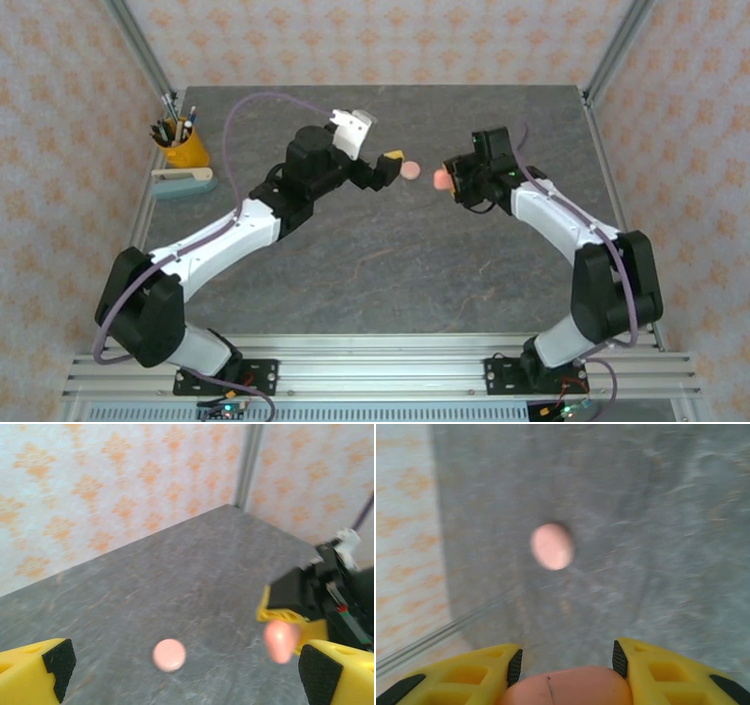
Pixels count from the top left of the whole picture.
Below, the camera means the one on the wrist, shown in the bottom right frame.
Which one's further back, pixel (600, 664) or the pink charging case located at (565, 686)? The more distant is pixel (600, 664).
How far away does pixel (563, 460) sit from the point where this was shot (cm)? Somewhere near 20.3 cm.
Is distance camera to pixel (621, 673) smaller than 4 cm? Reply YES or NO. NO
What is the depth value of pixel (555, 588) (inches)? The camera is 11.3 in from pixel (555, 588).
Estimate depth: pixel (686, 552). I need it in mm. About 162 mm from the camera.
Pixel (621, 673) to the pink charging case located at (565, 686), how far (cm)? I'd say 1.9 cm.
